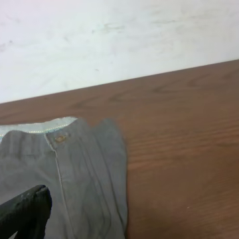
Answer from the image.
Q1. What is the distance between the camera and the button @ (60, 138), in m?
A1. around 0.326m

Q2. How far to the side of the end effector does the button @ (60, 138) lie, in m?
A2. left by 0.140m

